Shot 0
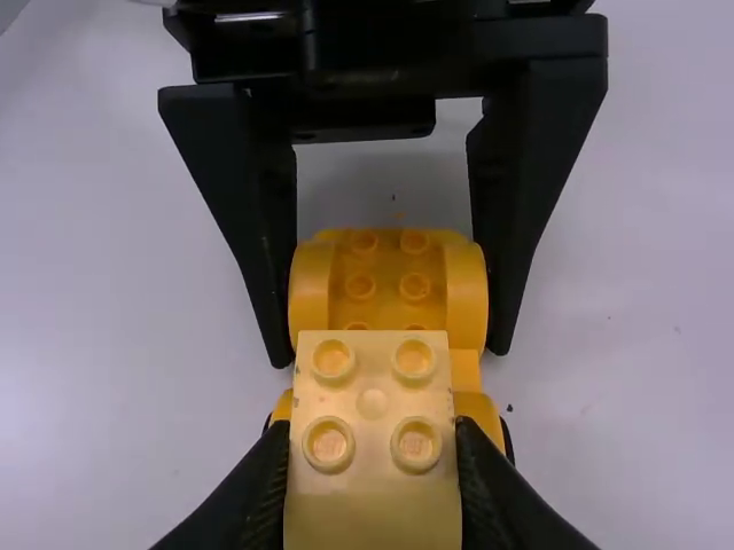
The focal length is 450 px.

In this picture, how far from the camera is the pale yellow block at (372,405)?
8.9cm.

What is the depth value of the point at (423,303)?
13.0cm.

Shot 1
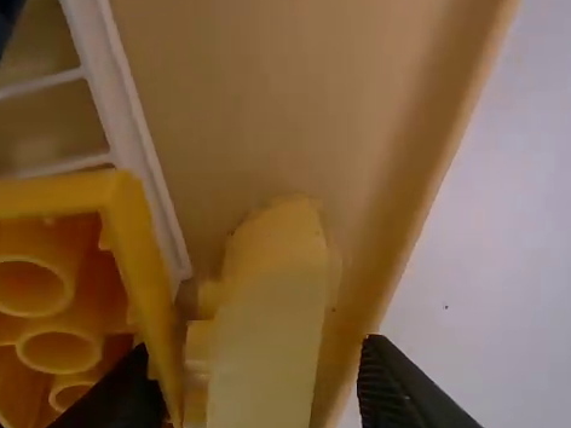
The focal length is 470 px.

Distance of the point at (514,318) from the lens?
12.5cm.

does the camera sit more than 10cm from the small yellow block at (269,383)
No.

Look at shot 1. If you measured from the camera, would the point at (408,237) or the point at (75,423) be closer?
The point at (75,423).

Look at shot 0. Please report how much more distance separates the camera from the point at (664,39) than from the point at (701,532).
10.4cm.

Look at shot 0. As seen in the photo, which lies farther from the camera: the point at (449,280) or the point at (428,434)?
The point at (449,280).

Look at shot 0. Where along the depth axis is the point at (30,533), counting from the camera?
12.4cm.

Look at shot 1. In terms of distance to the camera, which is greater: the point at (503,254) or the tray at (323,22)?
The point at (503,254).

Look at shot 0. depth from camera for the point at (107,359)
15.0cm.

